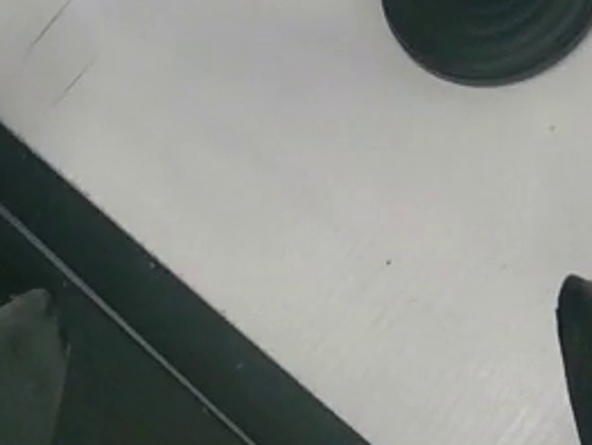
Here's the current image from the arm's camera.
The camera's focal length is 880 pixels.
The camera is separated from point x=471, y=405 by 39 cm.
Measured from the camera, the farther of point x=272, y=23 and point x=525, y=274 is point x=272, y=23.
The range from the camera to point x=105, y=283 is 46 cm.
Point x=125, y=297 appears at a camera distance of 45 cm.
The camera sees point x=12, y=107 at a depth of 51 cm.
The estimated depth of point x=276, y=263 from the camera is 43 cm.
